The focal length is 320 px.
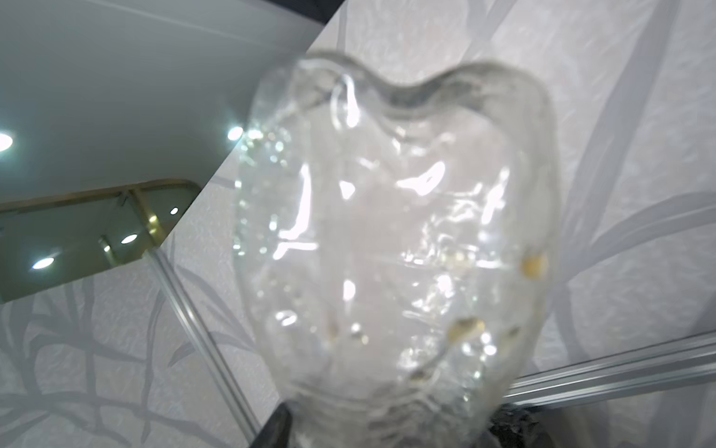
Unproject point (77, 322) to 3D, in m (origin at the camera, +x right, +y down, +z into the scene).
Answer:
(-0.591, 0.196, 0.684)

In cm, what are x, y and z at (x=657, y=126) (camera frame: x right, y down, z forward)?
(30.6, -9.2, 31.5)

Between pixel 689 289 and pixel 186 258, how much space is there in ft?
2.982

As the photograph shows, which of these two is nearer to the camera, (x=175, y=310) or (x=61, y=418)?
(x=61, y=418)

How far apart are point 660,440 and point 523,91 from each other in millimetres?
433

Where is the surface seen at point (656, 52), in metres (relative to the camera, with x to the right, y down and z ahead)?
(0.292, -0.156, 0.305)

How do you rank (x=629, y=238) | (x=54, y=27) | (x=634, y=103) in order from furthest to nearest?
(x=54, y=27) → (x=629, y=238) → (x=634, y=103)

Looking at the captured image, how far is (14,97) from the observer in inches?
42.90

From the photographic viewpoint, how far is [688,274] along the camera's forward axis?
326 millimetres

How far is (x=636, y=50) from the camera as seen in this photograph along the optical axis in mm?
312

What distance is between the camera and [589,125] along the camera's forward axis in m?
0.343

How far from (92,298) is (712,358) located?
41.00 inches

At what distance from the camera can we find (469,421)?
80mm

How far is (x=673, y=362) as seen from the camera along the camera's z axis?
335 millimetres

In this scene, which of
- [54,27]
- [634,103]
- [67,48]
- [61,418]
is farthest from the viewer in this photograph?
[67,48]

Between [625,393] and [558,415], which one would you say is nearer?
[625,393]

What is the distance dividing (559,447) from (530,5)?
0.542 metres

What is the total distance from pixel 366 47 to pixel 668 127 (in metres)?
0.361

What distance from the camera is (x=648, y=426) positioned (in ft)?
1.226

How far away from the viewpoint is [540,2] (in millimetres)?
342

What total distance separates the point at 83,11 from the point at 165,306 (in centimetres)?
78.7

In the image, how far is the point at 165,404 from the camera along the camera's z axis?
2.362 feet

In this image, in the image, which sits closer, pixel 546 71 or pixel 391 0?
pixel 546 71
